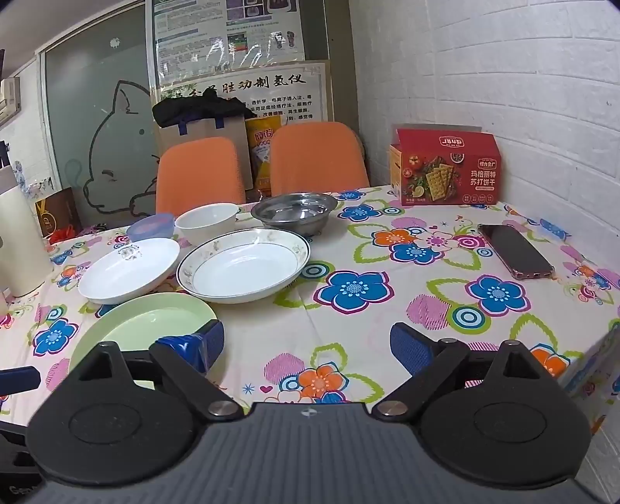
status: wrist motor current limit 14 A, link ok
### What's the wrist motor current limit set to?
The wrist motor current limit is 14 A.

### which is nearer, the surface at (x=344, y=113) or the phone at pixel (x=515, y=251)
phone at pixel (x=515, y=251)

### Depth reading at the surface at (x=447, y=294) in millimetres? A rough figure will do. Digits only.
306

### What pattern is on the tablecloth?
Colorful flowers and circles

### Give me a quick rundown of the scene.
A table with a patterned cloth holds a group of plates and bowls on the left, with a box and a phone over on the right. Two orange chairs stand behind it, in front of a glass panel and some posters. The dark gripper is in the foreground.

### Guess how far the red cracker box at pixel (x=445, y=168) is from the lens. Use millimetres. A rough figure will do. Digits only.
515

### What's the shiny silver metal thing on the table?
A metal bowl

